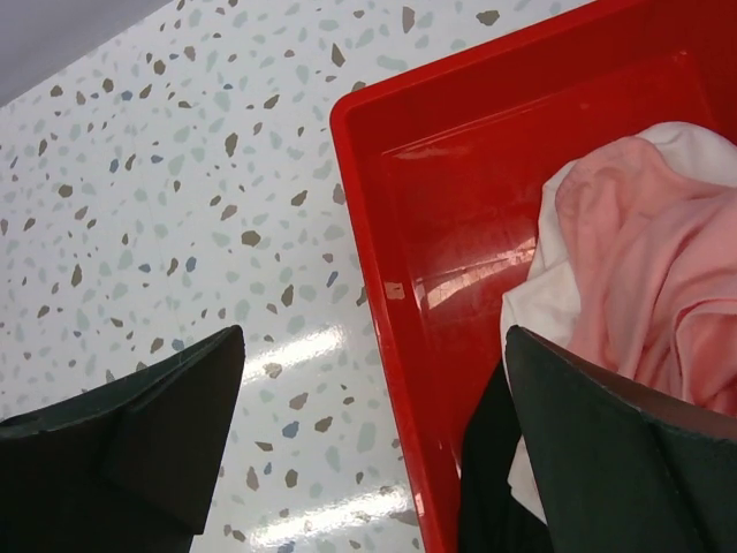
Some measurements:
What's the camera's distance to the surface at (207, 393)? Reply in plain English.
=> Maybe 11.8 cm.
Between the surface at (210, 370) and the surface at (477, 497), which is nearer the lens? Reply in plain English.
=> The closer one is the surface at (210, 370).
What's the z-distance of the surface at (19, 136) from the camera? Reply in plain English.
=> It's about 54.2 cm away.
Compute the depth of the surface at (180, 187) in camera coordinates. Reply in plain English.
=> 46.8 cm or so.
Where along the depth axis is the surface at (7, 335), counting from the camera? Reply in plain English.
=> It's 51.0 cm away.
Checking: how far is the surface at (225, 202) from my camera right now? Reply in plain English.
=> Maybe 45.1 cm.
